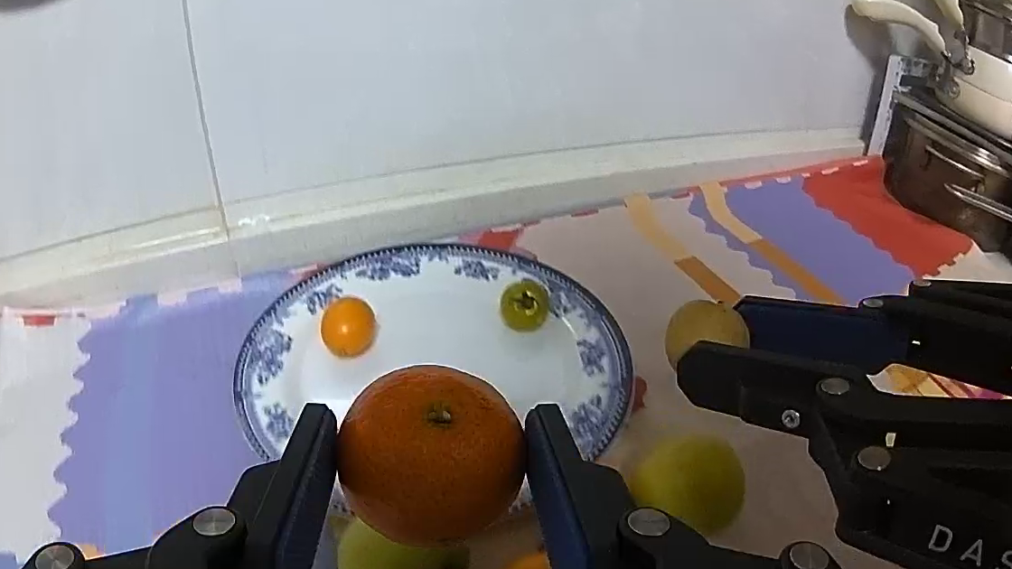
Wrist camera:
Input: Tell me the distance from the viewpoint to the small orange citrus @ (349, 325).
Output: Around 30.9 centimeters.
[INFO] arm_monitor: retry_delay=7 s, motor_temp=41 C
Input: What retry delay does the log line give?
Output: The log line gives a retry delay of 7 s.
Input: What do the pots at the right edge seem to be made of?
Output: Shiny metal, partly white-coated
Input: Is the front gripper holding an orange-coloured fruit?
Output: Yes, it is.
Input: For the small orange citrus @ (349, 325), is its width over 7 centimeters? Reply YES or NO.
Output: NO.
Input: Between the blue-and-white patterned porcelain plate @ (582, 332) and the yellow-green apple @ (401, 567), which is further from where the shot was taken?
Output: The blue-and-white patterned porcelain plate.
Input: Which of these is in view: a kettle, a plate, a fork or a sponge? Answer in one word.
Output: Plate
